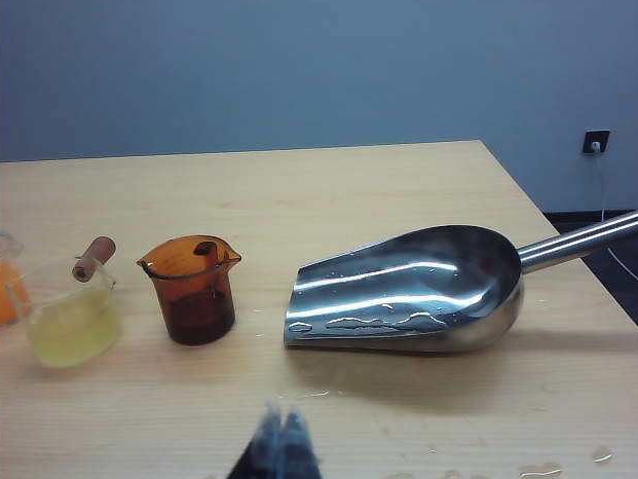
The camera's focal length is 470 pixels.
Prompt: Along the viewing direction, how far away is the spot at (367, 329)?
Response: 32.0cm

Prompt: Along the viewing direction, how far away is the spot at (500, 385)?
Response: 28.7cm

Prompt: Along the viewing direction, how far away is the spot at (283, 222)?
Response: 49.8cm

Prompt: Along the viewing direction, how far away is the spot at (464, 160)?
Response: 62.5cm

